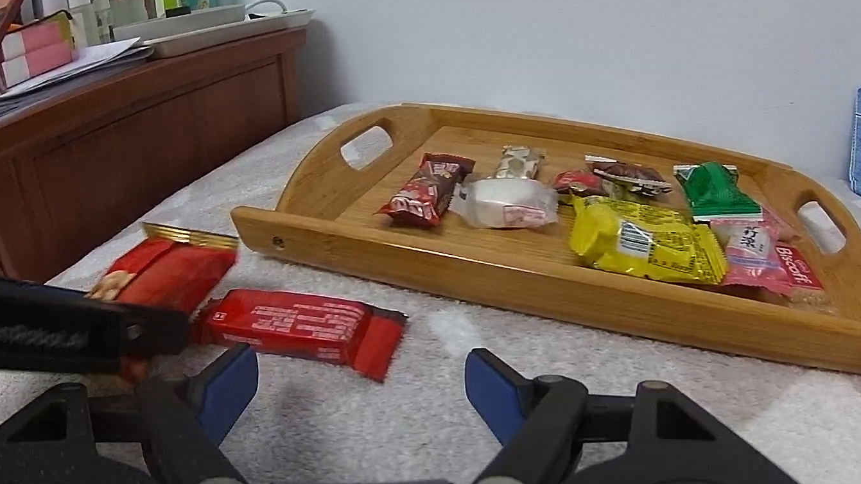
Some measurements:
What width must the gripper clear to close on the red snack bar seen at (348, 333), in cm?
Approximately 2.8 cm
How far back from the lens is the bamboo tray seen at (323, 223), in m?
Approximately 0.242 m
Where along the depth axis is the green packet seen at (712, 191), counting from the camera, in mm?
Approximately 241 mm
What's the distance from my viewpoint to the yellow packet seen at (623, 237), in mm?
Approximately 210 mm
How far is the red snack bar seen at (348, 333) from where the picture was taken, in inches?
Approximately 7.5 in
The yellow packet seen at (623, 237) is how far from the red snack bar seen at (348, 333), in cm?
Approximately 14.0 cm
